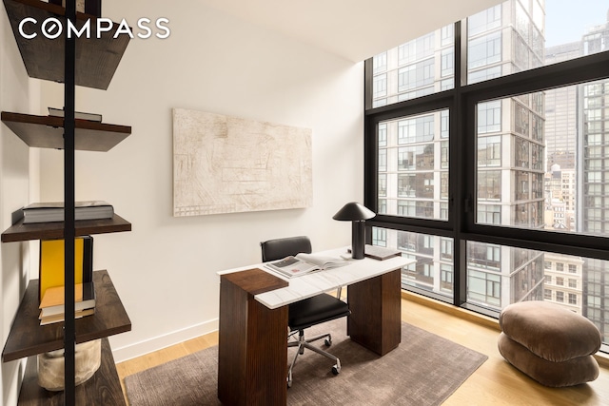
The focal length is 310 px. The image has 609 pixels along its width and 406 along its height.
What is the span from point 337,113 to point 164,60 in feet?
6.48

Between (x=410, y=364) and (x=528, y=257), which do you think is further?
(x=528, y=257)

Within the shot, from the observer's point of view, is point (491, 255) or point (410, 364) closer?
point (410, 364)

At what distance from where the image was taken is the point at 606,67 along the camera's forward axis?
2.24 metres

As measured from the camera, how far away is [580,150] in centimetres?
244

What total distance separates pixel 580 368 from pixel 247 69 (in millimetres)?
3398

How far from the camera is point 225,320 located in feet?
6.15

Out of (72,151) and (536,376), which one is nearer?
(72,151)

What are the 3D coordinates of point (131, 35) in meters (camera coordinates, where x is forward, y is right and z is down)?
(1.03, -0.58, -0.56)

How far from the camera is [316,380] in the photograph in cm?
212

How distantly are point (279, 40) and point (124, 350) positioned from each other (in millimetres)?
3073

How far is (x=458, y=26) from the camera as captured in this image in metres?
3.09

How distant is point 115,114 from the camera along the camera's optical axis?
2223mm

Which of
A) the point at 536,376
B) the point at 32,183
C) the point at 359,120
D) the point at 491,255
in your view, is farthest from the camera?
the point at 359,120

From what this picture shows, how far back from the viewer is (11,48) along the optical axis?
1.04m

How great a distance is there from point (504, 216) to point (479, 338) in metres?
1.13

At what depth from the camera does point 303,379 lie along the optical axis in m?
2.12

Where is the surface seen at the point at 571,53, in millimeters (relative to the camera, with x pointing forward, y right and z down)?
(2418, 2093, -1172)

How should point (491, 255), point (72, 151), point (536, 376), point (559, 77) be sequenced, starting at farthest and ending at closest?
1. point (491, 255)
2. point (559, 77)
3. point (536, 376)
4. point (72, 151)

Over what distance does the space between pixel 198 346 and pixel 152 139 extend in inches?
67.6

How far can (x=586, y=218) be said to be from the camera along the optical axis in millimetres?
2420

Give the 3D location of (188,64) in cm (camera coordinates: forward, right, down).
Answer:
(254, -95, -114)

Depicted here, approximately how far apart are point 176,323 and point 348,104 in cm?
304
